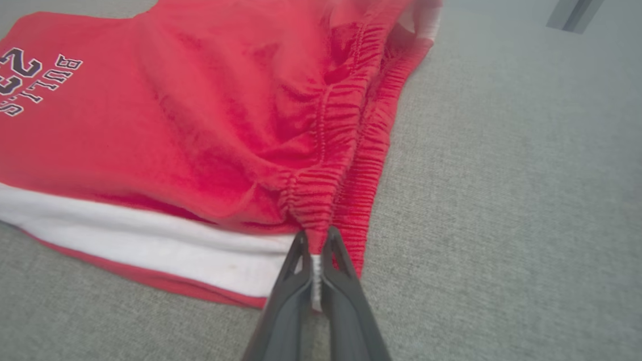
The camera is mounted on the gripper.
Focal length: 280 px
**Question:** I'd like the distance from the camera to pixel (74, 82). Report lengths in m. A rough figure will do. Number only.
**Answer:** 0.16

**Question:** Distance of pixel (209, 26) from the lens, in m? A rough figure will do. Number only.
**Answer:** 0.19

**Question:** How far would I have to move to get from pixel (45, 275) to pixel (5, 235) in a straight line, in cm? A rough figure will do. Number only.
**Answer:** 3

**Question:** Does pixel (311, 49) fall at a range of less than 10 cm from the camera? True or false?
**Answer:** false

